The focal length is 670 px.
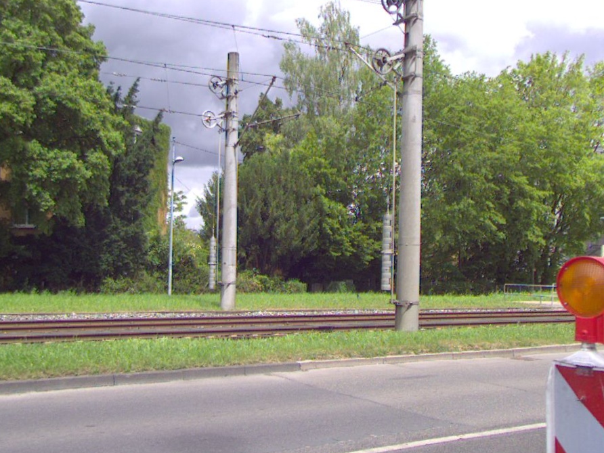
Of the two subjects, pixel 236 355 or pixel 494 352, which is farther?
pixel 494 352

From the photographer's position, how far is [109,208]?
103 feet

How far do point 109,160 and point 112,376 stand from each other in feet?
74.2

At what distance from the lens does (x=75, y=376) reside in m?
8.11

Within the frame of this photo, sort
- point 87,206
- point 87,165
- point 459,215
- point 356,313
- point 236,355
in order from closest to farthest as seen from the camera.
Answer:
point 236,355
point 356,313
point 87,165
point 87,206
point 459,215

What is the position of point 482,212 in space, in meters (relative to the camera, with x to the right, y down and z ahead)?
(11.38, -0.77, 43.97)

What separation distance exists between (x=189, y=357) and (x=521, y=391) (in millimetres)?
4403

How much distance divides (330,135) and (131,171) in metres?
14.0

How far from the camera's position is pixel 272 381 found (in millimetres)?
8719

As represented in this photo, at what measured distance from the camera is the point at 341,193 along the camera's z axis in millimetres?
43298

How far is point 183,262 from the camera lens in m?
34.5

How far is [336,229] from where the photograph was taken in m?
39.6

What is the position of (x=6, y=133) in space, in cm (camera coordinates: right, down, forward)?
(-1113, -336, 2436)

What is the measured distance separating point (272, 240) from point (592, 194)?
23.2 meters

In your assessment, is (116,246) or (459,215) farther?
(459,215)

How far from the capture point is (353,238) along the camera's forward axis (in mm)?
40222

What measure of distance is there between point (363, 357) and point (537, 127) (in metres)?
37.8

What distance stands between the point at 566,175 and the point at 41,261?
34.0 m

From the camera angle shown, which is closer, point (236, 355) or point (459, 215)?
point (236, 355)

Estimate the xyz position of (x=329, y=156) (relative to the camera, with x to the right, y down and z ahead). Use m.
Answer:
(1.64, -4.18, 42.38)

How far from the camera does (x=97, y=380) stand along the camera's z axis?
8.11 meters

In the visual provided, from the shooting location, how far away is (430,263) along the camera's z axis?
48.5 metres

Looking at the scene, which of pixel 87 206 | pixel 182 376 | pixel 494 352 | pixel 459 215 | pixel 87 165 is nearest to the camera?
pixel 182 376
